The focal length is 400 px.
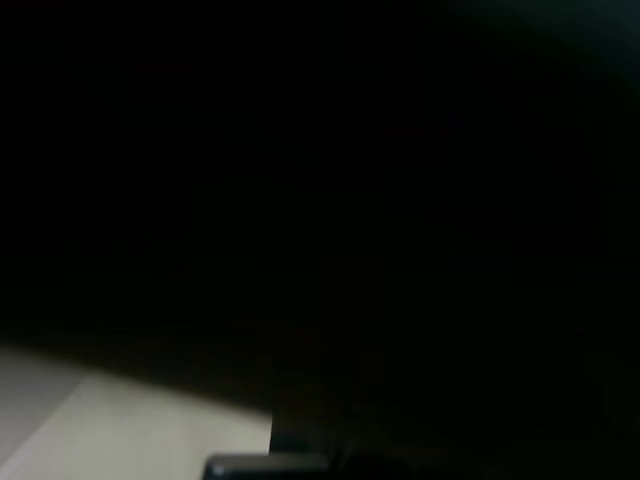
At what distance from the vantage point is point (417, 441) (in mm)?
138

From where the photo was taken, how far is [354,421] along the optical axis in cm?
15.4

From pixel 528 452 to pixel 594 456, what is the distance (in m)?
0.025

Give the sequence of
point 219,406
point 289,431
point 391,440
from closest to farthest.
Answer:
1. point 391,440
2. point 289,431
3. point 219,406

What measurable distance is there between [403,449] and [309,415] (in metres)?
0.097

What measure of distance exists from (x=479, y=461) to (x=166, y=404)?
0.152 metres

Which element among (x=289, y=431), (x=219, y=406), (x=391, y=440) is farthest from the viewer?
(x=219, y=406)

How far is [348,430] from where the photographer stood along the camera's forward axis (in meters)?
0.143

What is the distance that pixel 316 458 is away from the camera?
0.209 ft

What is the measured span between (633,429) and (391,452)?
0.336 ft

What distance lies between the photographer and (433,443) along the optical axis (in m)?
0.144

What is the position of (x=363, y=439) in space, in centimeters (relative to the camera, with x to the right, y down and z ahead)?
(1.3, 5.7, 11.4)

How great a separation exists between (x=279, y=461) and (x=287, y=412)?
0.141 meters

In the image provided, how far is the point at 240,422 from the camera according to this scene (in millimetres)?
182

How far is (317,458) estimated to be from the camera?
0.209 ft

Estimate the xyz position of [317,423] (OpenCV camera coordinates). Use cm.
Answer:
(0.0, 7.8, 17.1)

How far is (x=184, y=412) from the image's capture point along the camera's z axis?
7.85 inches

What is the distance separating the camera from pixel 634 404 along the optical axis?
0.137 m

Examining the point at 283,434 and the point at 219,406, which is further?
the point at 219,406

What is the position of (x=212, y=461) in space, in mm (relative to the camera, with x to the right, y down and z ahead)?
(-18, 37, 66)

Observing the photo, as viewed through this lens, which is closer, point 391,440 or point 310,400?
point 391,440
